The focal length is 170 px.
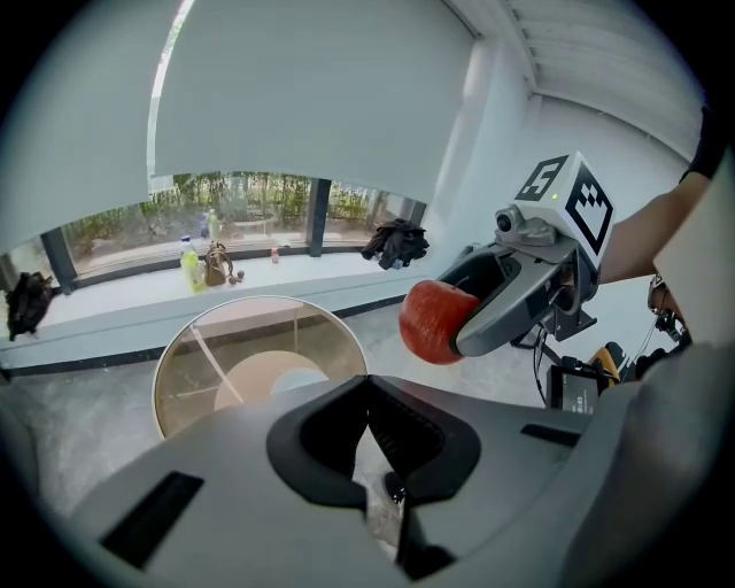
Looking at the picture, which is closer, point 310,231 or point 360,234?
point 310,231

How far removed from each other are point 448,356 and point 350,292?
1120 mm

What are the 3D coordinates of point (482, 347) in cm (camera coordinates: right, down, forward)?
(7.7, 3.7, 10.2)

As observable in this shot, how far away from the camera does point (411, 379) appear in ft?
3.45

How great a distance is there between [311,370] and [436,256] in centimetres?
152.0

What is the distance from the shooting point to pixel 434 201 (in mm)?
1441

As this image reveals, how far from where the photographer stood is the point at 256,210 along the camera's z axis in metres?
0.94

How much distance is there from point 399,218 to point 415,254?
0.36m

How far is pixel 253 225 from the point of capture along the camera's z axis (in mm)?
976

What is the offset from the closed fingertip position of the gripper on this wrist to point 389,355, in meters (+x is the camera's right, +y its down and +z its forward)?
(0.140, 0.386, 1.069)

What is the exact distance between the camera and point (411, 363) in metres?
1.16

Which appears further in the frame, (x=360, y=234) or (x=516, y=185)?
(x=516, y=185)

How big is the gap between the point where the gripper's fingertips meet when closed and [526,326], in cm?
10.5

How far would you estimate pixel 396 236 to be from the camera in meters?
1.39

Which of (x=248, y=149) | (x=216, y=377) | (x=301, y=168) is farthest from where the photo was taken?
(x=301, y=168)

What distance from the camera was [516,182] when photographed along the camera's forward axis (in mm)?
1702

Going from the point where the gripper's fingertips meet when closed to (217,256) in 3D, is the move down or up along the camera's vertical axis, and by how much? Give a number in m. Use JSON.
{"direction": "up", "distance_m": 0.219}

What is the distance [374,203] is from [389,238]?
1.089 ft

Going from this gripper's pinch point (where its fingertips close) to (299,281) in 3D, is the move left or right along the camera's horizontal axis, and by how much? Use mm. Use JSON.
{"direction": "left", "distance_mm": 394}

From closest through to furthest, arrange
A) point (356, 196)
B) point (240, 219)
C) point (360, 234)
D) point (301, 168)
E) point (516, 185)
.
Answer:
1. point (301, 168)
2. point (240, 219)
3. point (356, 196)
4. point (360, 234)
5. point (516, 185)

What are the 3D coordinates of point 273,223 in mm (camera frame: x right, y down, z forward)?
(-647, -478, 1050)

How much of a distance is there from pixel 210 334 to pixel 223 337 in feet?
0.15

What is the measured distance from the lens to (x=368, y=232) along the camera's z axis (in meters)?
1.52

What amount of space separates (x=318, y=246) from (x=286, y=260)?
239 millimetres

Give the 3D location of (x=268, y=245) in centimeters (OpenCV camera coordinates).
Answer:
(-67.5, -32.3, 104.6)

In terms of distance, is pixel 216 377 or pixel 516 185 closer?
pixel 216 377

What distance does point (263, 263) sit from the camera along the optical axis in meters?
0.95
